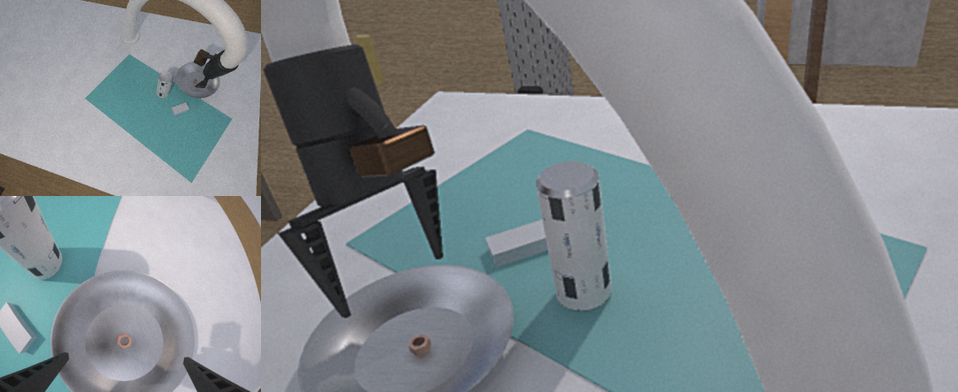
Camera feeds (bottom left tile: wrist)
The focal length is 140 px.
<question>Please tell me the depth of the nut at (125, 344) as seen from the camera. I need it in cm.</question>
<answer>Roughly 16.1 centimetres from the viewpoint.</answer>
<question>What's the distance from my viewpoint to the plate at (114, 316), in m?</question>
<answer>The camera is 0.172 metres from the plate at (114, 316).</answer>
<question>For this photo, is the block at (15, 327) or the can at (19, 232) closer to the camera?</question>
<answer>the can</answer>
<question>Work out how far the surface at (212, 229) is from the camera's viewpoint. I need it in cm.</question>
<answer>26.2 centimetres from the camera.</answer>
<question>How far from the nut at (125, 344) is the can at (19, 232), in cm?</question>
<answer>Roughly 16.1 centimetres.</answer>
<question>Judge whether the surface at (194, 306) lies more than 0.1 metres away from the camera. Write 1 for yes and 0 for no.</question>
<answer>1</answer>
